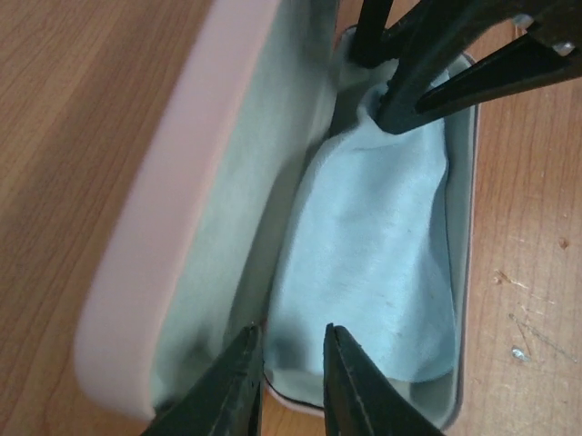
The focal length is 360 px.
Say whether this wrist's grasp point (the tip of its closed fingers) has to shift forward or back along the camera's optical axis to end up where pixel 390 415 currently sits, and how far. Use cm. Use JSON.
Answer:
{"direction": "back", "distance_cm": 4.1}

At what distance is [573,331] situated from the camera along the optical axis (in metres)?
0.142

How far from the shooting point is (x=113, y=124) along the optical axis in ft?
0.498

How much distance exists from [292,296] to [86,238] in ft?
0.270

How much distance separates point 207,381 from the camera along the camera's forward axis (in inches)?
2.56

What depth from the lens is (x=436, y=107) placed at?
0.131 m

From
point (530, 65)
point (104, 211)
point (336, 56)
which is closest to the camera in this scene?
point (530, 65)

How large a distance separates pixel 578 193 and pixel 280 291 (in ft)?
0.490

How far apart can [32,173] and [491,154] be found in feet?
0.657

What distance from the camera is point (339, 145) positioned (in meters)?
0.135

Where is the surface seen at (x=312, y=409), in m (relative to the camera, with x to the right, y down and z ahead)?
(0.008, 0.065, 0.120)

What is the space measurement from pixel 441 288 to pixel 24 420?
5.88 inches

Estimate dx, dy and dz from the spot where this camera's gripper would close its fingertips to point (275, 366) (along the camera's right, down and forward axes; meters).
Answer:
(-0.006, 0.013, 0.019)

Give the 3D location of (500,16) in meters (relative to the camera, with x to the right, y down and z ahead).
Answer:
(0.053, -0.050, 0.087)

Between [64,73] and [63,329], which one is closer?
[63,329]

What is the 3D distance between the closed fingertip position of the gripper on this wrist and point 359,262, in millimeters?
47

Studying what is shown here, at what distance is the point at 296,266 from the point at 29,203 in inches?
4.23

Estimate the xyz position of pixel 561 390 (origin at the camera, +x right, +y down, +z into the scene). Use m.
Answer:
(0.104, 0.065, 0.134)

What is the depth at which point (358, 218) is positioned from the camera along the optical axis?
0.134 metres

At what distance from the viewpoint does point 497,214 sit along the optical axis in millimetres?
156

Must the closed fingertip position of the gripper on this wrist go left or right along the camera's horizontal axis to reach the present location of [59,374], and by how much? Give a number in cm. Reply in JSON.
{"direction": "left", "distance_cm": 7.9}

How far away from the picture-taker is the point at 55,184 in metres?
0.141

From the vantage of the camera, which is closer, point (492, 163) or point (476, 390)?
point (476, 390)

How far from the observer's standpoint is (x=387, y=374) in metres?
0.122

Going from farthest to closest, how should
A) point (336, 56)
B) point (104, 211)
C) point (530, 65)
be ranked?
point (336, 56) > point (104, 211) > point (530, 65)

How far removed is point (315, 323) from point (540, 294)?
9.9cm

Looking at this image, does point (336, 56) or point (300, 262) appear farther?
point (336, 56)
